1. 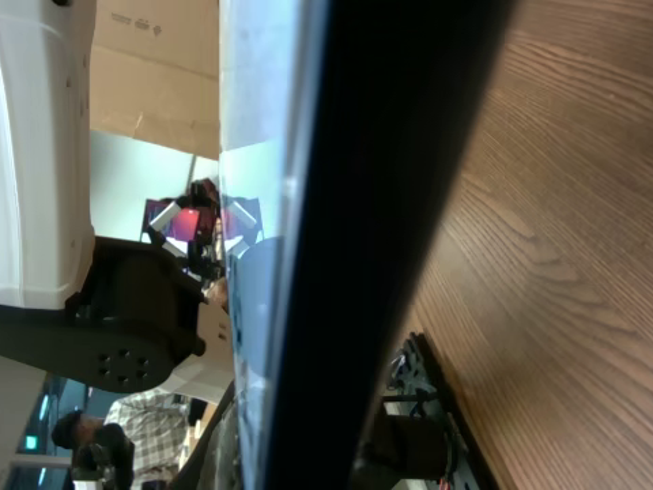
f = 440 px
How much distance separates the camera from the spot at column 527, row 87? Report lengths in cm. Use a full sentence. The estimated depth of the spot at column 527, row 87 from the camera is 52.2 centimeters.
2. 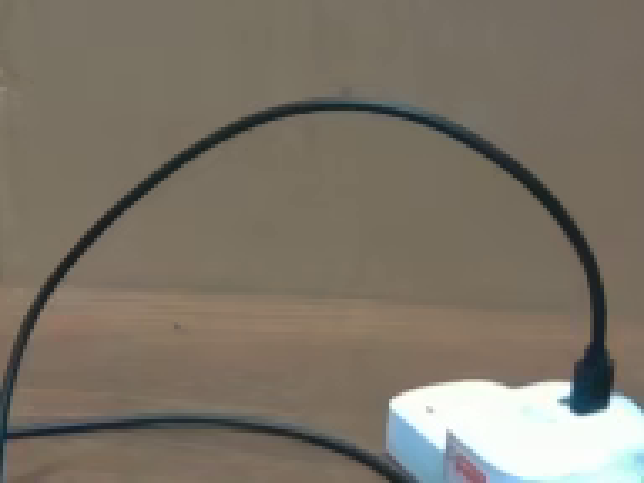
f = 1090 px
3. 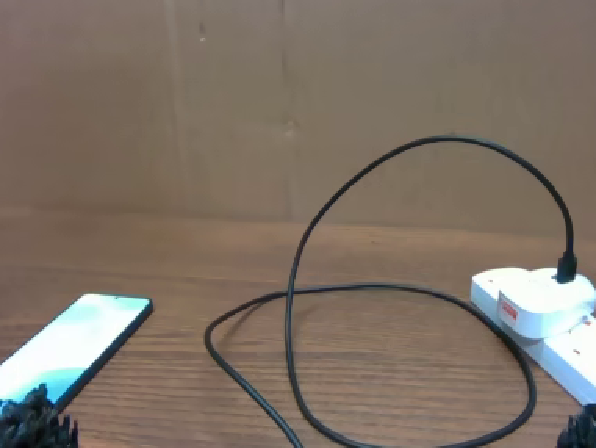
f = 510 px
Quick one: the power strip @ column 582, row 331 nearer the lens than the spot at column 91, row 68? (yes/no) Yes
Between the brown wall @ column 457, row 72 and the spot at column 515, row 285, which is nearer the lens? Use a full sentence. Of the spot at column 515, row 285 and the brown wall @ column 457, row 72, the lower depth value goes to the spot at column 515, row 285.
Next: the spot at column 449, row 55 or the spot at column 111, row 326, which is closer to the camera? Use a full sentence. Comparing the spot at column 449, row 55 and the spot at column 111, row 326, the smaller distance from the camera belongs to the spot at column 111, row 326.
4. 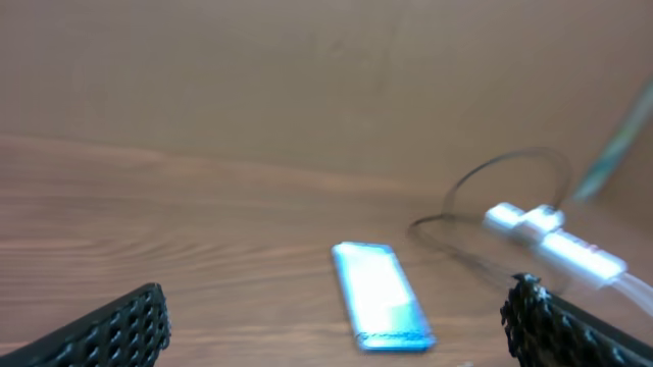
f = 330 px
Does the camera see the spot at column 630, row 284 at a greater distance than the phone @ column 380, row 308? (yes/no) Yes
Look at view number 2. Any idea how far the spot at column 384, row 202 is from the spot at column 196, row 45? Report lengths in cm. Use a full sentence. Going straight from the spot at column 384, row 202 to the spot at column 196, row 45 covers 13.5 centimeters.
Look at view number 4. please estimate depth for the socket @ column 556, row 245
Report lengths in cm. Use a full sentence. The socket @ column 556, row 245 lies at roughly 56.1 centimeters from the camera.
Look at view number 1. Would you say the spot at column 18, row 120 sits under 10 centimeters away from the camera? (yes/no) No
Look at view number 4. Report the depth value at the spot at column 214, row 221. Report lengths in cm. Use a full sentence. Measured from the camera, the spot at column 214, row 221 is 43.2 centimeters away.
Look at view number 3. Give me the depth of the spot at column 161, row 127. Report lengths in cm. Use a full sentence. The depth of the spot at column 161, row 127 is 66.1 centimeters.
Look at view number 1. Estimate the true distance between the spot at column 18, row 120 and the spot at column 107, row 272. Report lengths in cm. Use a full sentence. The spot at column 107, row 272 lies at a distance from the spot at column 18, row 120 of about 11.6 centimeters.
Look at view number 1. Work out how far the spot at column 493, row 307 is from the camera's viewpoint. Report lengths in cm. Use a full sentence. The camera's distance to the spot at column 493, row 307 comes out to 49.9 centimeters.
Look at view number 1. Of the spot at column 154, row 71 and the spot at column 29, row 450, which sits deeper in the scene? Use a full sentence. Given the spot at column 154, row 71 and the spot at column 29, row 450, the farther one from the lens is the spot at column 29, row 450.
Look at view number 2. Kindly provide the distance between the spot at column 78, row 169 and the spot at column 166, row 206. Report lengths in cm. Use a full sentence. As the crow flies, the spot at column 78, row 169 to the spot at column 166, row 206 is 5.4 centimeters.
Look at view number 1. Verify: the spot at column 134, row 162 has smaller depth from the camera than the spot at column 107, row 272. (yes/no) No
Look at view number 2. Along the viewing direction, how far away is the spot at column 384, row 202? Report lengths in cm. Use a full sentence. From where the picture was taken, the spot at column 384, row 202 is about 62.7 centimeters away.
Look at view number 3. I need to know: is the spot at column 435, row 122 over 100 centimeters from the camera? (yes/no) No
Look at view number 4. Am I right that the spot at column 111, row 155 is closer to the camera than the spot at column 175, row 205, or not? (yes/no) No
